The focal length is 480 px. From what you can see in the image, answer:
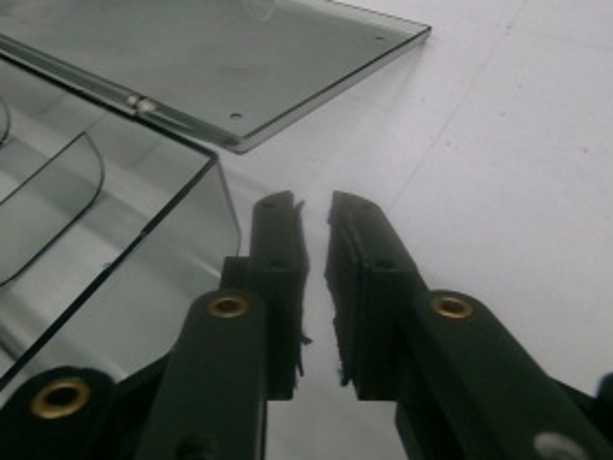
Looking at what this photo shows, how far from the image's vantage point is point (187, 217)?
108 millimetres

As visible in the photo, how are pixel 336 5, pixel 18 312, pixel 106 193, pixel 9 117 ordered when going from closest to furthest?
1. pixel 18 312
2. pixel 106 193
3. pixel 9 117
4. pixel 336 5

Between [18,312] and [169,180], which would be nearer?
[18,312]

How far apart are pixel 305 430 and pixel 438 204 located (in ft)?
0.259

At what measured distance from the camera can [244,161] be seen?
6.66 inches

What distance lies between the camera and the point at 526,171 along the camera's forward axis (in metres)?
0.158

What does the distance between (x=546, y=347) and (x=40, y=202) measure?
0.546 ft

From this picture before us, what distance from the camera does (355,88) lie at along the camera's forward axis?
0.186 metres

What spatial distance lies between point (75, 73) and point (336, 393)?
4.49 inches

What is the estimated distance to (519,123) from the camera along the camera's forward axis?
0.170m

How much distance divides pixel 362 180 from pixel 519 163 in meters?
0.051

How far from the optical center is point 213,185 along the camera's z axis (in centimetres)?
11.2

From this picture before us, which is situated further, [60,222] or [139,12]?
[139,12]

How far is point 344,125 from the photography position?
0.575 feet

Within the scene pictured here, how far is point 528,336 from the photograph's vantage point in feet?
0.417

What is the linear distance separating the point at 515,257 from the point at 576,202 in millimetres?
29

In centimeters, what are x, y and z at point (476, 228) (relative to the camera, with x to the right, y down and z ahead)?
(5.1, 0.0, 14.6)

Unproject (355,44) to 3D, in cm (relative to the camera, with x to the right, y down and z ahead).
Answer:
(2.1, -7.9, 20.2)

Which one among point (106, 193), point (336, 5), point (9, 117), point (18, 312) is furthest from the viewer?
point (336, 5)

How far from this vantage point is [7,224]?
0.161 meters

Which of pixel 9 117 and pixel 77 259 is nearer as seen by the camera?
pixel 77 259

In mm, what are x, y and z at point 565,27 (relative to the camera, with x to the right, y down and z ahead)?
(105, -82, 197)

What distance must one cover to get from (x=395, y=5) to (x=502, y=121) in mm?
84
